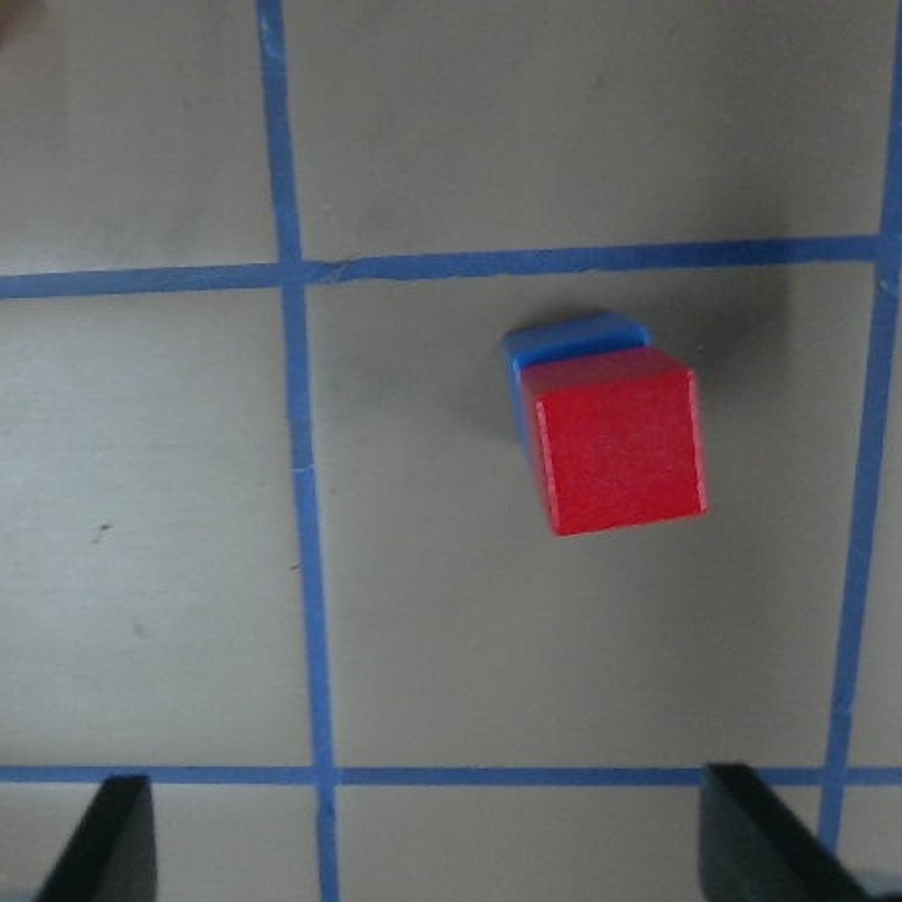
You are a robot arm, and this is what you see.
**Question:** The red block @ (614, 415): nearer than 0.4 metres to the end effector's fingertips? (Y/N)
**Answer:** Y

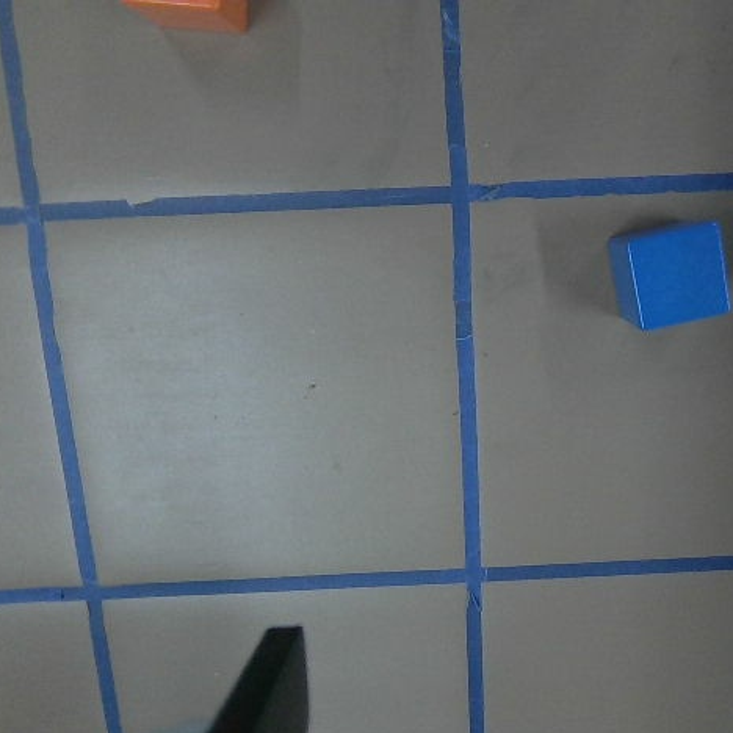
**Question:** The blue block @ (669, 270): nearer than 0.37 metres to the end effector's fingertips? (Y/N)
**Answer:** Y

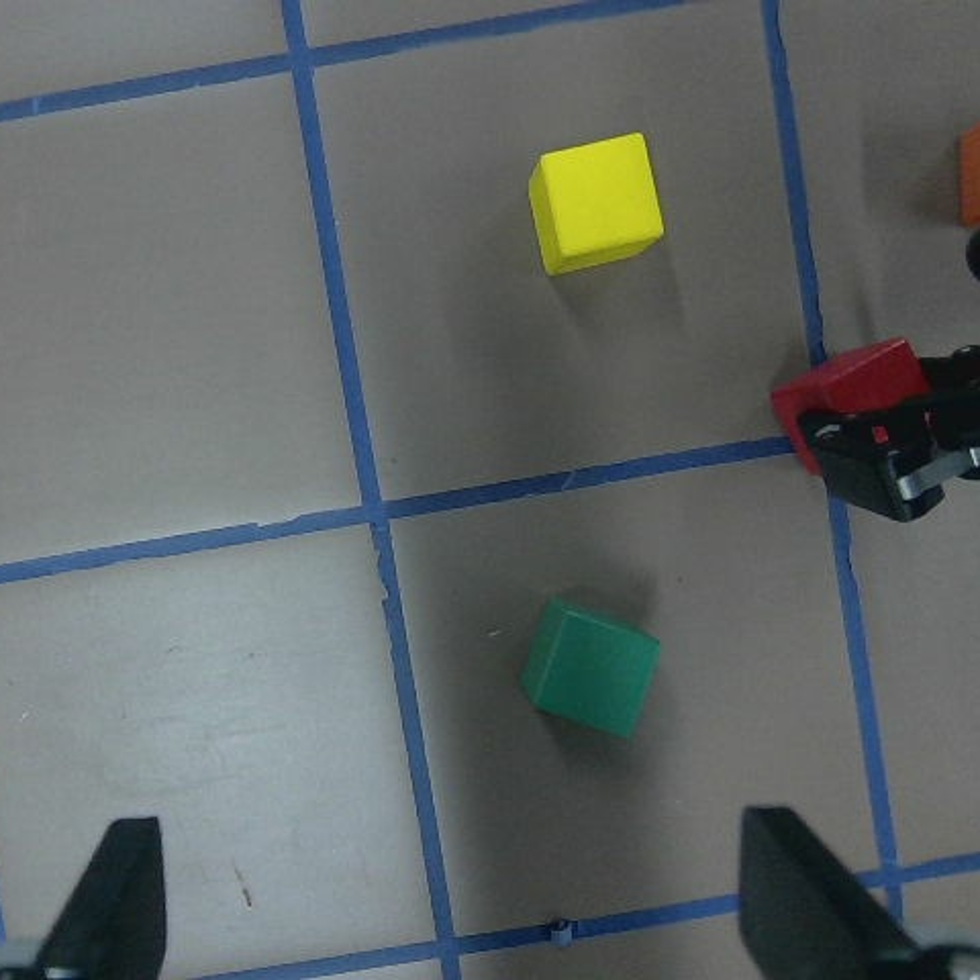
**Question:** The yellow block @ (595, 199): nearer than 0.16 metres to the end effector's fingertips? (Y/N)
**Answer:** N

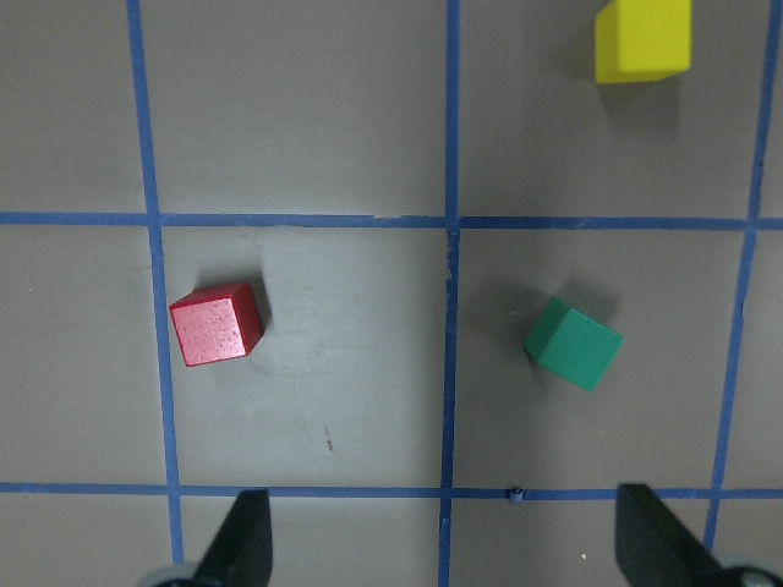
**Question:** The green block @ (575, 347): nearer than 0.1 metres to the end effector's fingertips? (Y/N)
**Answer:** N

